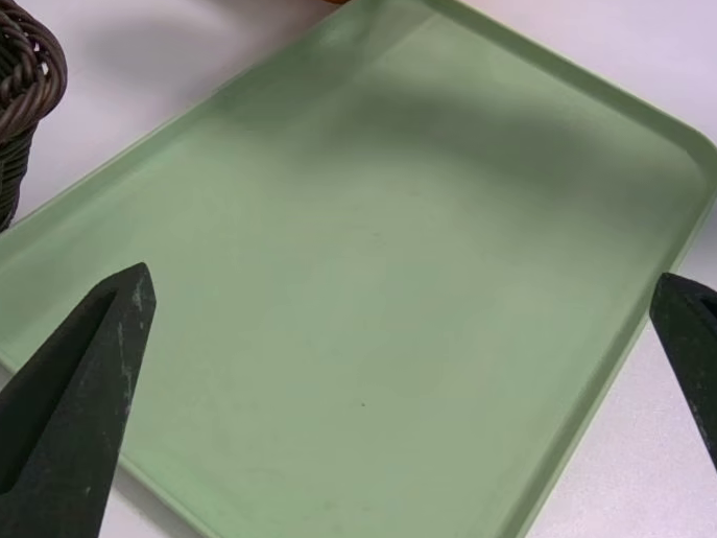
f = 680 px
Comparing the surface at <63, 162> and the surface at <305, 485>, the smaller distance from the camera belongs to the surface at <305, 485>.
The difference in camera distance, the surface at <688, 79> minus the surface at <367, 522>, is 0.22 metres.
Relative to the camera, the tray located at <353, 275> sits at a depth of 0.35 metres.
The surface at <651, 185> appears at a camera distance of 0.42 metres.
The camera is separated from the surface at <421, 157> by 0.40 metres.
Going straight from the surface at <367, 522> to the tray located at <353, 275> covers 0.13 metres.
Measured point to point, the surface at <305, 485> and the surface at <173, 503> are 0.05 metres apart.
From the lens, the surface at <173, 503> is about 0.26 metres away.
